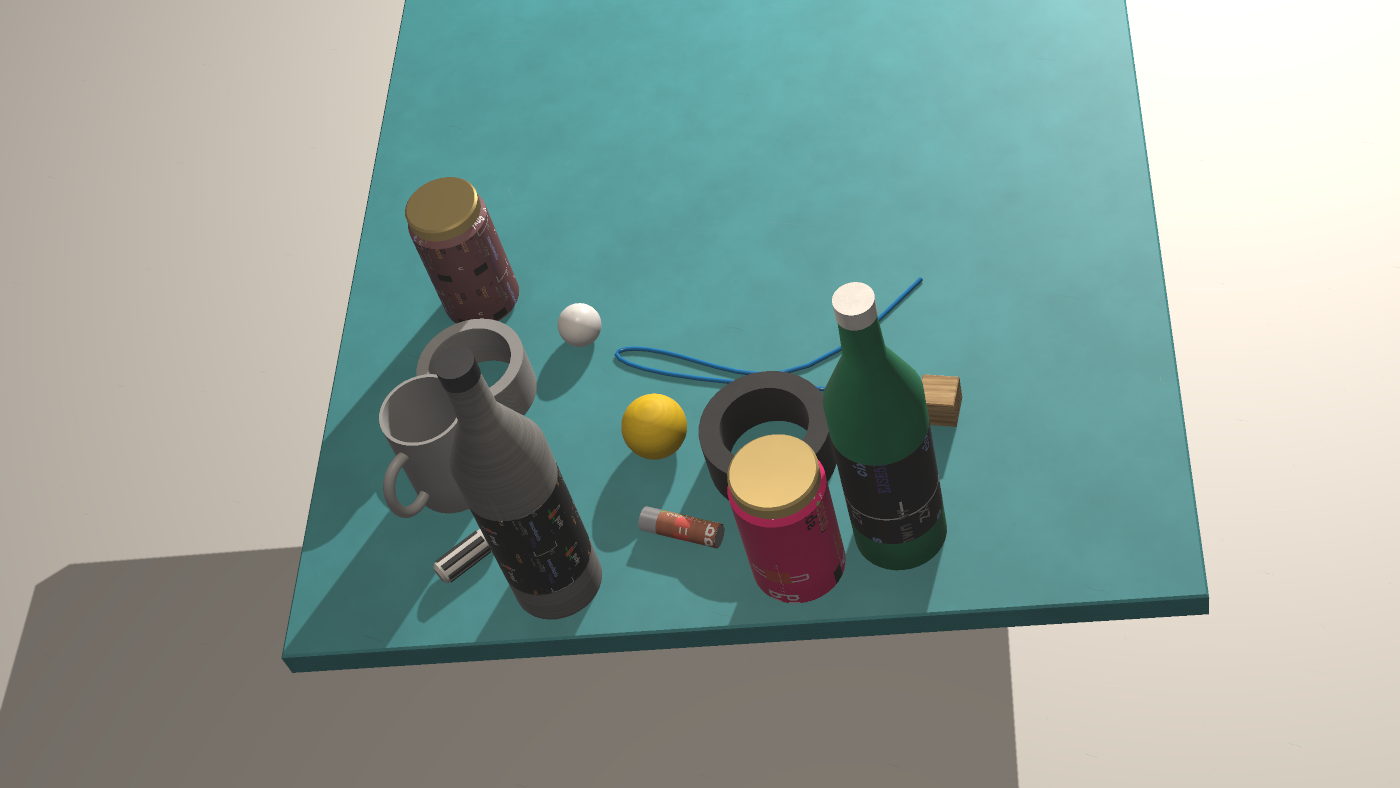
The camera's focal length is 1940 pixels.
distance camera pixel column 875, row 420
1.41 m
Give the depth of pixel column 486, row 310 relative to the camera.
1.79 m
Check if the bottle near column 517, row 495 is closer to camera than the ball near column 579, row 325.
Yes
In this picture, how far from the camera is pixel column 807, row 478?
1.47 m
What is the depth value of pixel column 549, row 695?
2.45 m
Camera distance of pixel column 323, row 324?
2.91 m
